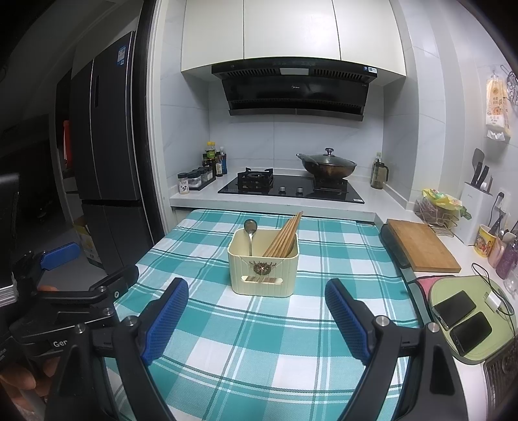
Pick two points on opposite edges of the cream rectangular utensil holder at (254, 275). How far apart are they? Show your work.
Real size ≈ 15.3 cm
Opposite edges: (229, 261), (297, 263)
Size in pixels = √((297 - 229)² + (263 - 261)²) = 68 px
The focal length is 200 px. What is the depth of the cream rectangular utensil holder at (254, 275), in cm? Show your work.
Distance = focal length × real size / size in pixels = 200 × 15.3 / 68 = 45.0 cm
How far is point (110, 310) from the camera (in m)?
0.09
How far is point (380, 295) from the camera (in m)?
0.43
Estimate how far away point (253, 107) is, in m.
1.12
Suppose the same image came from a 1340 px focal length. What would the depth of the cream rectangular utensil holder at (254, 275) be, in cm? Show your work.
Distance = focal length × real size / size in pixels = 1340 × 15.3 / 68 = 301.5 cm
